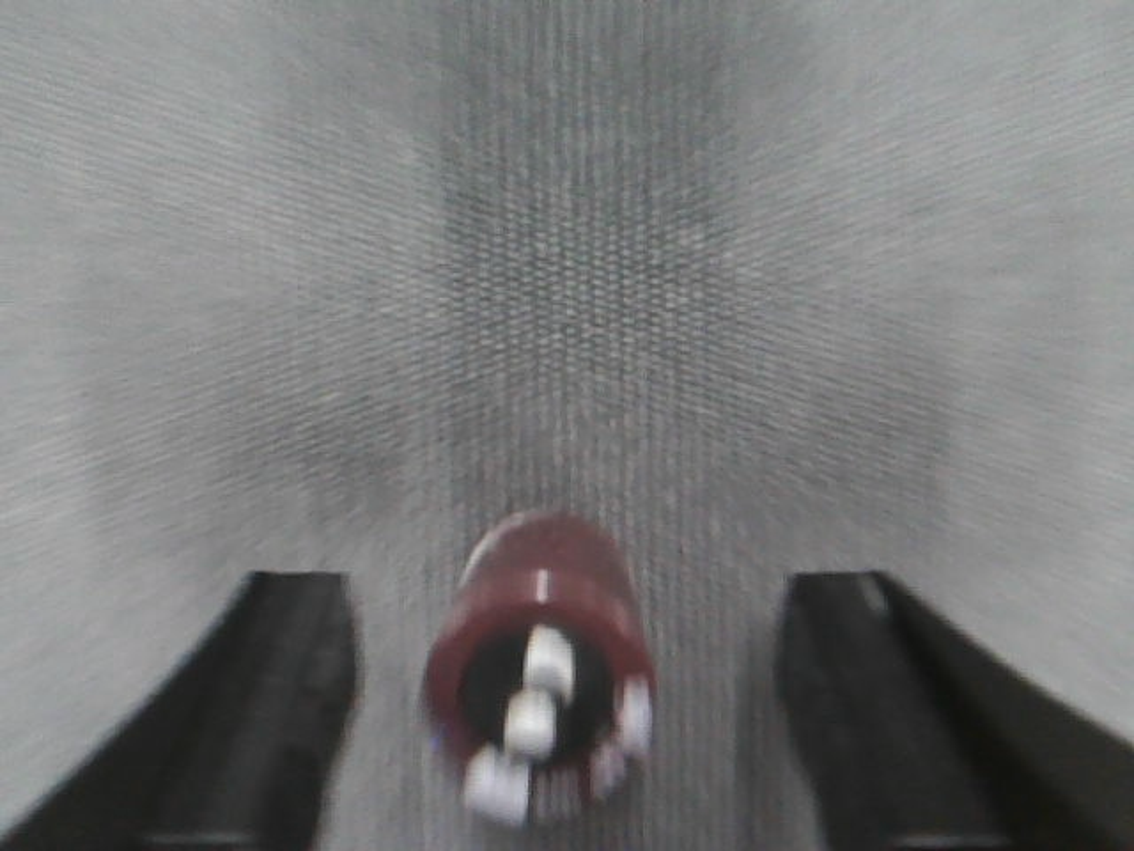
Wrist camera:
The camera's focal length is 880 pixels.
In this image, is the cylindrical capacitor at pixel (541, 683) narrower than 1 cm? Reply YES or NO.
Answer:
NO.
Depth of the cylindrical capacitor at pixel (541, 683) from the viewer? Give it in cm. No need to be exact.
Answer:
11 cm.
